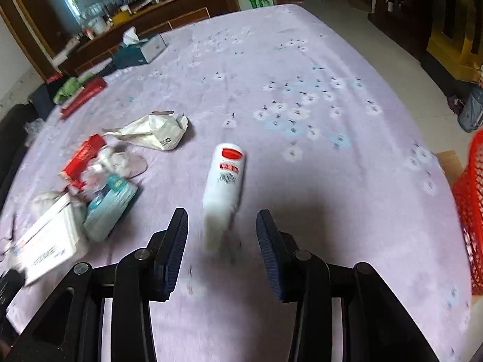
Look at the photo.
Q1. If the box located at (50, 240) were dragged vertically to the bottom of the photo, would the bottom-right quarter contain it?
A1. No

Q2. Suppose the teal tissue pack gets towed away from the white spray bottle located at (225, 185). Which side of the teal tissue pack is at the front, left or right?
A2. Left

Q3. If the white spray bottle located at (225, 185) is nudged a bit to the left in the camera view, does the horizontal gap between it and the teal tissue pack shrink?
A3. Yes

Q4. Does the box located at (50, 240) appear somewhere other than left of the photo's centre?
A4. No

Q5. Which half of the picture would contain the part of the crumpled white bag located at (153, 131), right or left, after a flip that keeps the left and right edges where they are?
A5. Left

